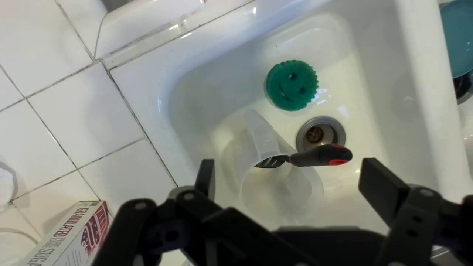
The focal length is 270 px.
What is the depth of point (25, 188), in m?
0.388
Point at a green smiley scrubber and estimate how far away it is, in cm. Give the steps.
Pixel: (292, 85)
Edges: (264, 85), (318, 85)
Apparent size = 318 - 264 = 54 px
Real size ≈ 10.3 cm
Depth = focal length × real size / apparent size = 270 × 10.3 / 54 = 51.5 cm
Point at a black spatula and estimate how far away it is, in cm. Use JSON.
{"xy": [318, 155], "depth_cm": 29.4}
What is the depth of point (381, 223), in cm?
50.5
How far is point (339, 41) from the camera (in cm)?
52.0
